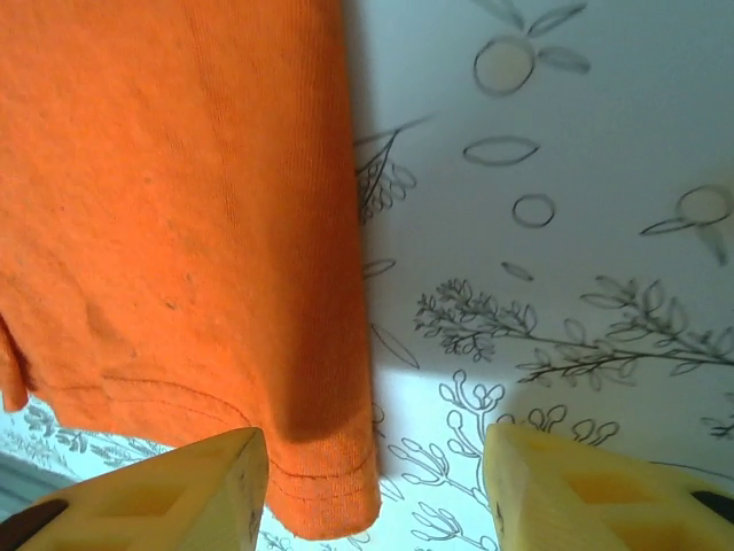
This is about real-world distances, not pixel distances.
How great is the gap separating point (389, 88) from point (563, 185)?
0.104 feet

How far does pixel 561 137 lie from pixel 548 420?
0.183ft

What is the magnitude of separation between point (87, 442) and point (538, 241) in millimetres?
212

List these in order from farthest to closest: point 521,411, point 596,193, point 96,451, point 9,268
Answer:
1. point 96,451
2. point 9,268
3. point 521,411
4. point 596,193

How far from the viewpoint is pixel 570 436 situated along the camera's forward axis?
3.52 inches

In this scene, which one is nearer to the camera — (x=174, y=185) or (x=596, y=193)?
(x=596, y=193)

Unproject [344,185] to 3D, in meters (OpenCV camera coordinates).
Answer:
(-0.005, -0.017, 0.083)

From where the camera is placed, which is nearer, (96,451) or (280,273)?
(280,273)

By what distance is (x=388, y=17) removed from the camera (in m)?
0.07

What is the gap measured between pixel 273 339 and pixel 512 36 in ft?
0.24

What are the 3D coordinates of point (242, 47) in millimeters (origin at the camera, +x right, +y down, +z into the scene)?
(-22, -39, 76)

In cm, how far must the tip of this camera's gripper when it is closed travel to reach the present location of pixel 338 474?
2.0

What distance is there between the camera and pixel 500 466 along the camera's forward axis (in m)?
0.08

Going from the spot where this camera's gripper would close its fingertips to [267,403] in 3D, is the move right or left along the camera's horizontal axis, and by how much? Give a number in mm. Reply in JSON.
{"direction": "left", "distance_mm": 27}

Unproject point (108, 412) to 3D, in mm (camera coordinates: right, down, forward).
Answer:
(-89, 47, 151)

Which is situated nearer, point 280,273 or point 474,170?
point 474,170

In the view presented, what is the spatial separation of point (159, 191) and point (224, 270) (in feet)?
0.08

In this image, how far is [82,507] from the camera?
61 millimetres

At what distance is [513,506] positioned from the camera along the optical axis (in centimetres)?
7.8

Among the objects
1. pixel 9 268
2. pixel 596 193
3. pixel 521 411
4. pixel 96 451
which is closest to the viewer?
pixel 596 193

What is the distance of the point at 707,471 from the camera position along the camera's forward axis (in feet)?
0.26

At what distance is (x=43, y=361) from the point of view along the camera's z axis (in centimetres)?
16.1

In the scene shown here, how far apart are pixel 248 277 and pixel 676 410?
0.285ft

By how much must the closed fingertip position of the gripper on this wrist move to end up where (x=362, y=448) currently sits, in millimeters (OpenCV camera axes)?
(-3, 6, 13)

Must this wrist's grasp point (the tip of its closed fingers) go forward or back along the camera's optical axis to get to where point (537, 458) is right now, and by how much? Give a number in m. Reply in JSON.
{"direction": "back", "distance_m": 0.020}

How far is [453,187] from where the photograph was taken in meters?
0.08

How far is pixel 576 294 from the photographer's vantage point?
76mm
